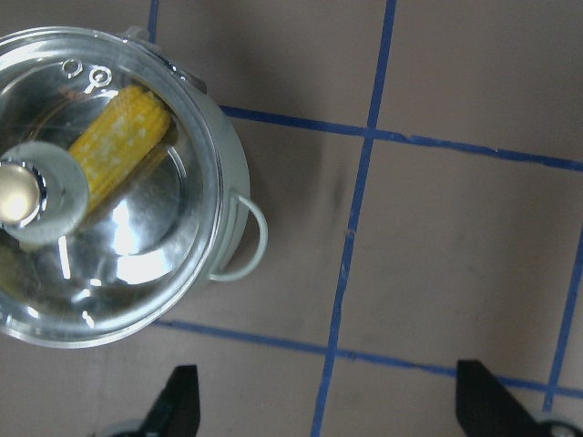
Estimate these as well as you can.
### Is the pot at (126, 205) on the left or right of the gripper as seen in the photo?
left

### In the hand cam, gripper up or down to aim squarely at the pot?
up

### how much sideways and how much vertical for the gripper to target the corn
left by 14.5 centimeters; up by 11.5 centimeters

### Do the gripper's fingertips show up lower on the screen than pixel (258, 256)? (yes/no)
yes

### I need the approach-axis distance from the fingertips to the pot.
about 24.4 centimeters

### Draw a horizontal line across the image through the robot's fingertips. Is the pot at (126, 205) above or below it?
above

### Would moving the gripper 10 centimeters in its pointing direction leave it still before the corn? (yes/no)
yes

